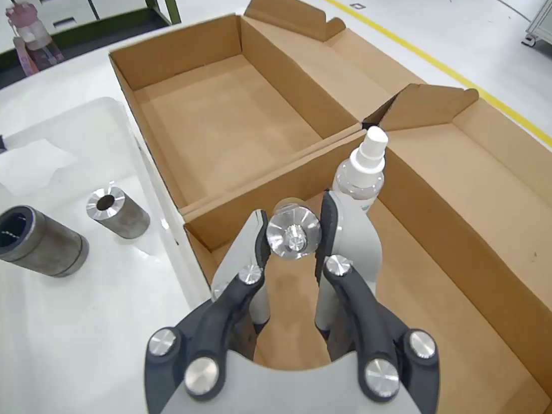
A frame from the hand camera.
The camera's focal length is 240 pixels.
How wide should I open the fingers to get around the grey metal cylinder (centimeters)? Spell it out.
four centimetres
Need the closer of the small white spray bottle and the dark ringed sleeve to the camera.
the small white spray bottle
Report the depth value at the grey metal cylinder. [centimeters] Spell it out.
twenty-three centimetres
